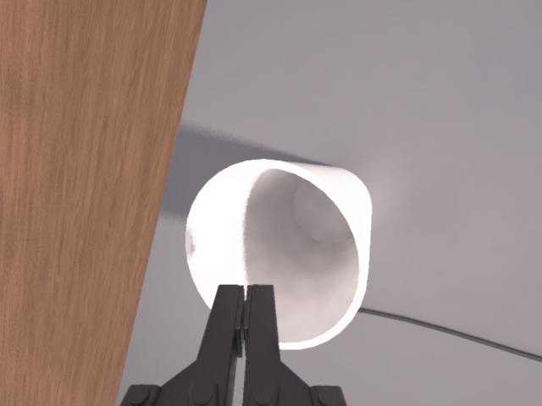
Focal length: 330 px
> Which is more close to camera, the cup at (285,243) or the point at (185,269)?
The cup at (285,243)
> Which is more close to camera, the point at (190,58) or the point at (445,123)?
The point at (445,123)
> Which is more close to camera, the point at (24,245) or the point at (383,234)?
The point at (383,234)
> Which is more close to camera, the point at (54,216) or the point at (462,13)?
The point at (462,13)
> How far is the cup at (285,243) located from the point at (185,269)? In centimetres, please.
Approx. 12.7 centimetres
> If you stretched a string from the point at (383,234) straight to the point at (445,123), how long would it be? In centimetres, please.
Approx. 8.2 centimetres
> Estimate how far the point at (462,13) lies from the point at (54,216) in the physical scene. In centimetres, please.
Approx. 205.1 centimetres
